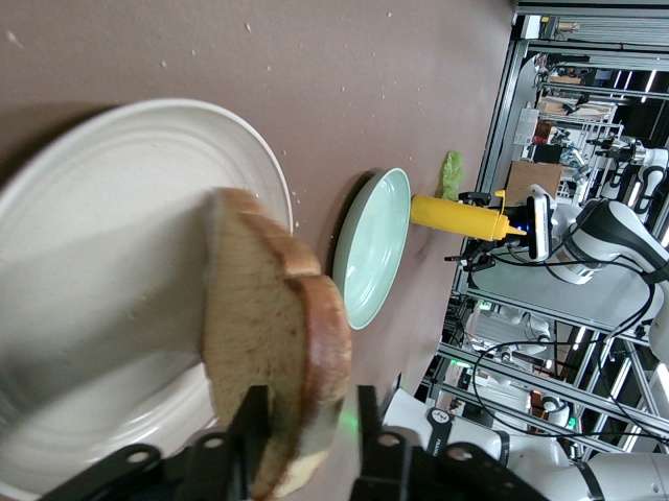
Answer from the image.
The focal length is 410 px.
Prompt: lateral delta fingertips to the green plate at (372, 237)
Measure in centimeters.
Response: About 5.5 cm to the right, I think.

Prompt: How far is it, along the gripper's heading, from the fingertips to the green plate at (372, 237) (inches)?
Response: Roughly 14.5 in ahead of the tips.

